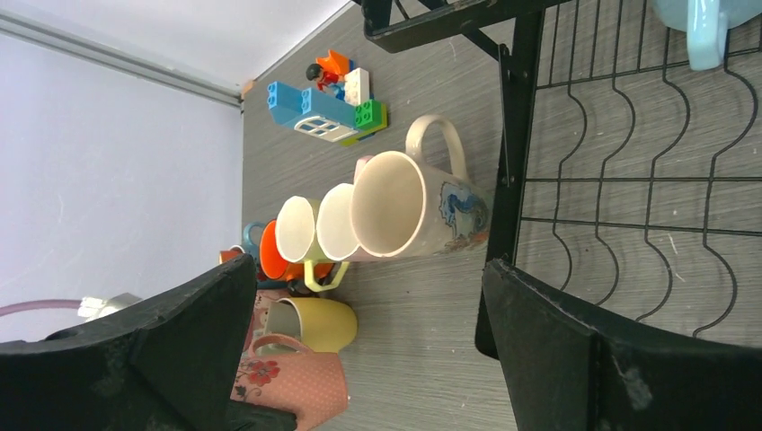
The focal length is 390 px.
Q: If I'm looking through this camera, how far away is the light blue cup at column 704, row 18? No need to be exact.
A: 0.23 m.
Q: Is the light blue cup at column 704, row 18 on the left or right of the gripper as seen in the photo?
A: Right.
